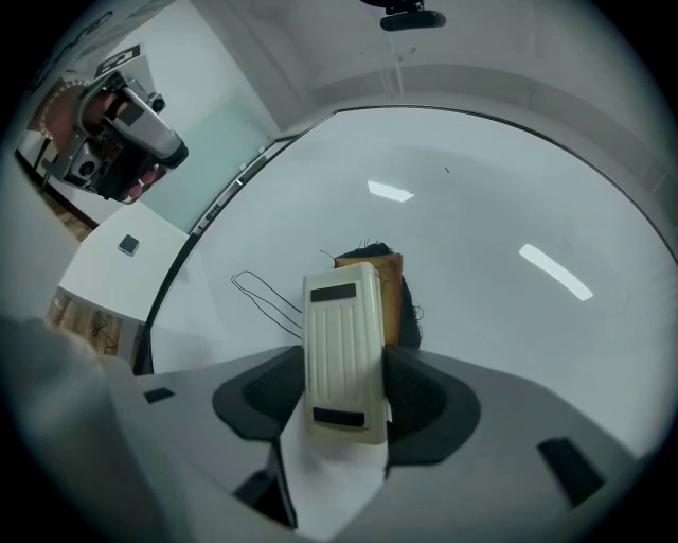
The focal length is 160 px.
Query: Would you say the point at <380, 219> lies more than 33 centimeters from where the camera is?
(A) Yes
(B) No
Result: (B) No
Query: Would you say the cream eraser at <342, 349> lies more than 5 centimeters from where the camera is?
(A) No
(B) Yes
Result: (B) Yes
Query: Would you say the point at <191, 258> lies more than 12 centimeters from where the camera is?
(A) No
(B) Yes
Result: (B) Yes
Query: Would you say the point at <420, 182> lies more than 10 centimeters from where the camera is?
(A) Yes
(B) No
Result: (A) Yes
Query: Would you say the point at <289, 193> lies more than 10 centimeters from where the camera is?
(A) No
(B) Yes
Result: (B) Yes
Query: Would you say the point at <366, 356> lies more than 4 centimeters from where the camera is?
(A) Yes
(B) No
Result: (A) Yes
